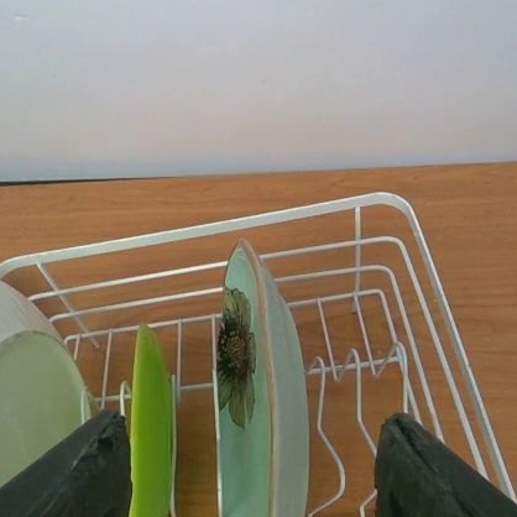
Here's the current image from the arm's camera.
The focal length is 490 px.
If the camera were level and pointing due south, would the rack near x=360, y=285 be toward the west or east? west
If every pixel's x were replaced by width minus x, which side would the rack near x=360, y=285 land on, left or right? left
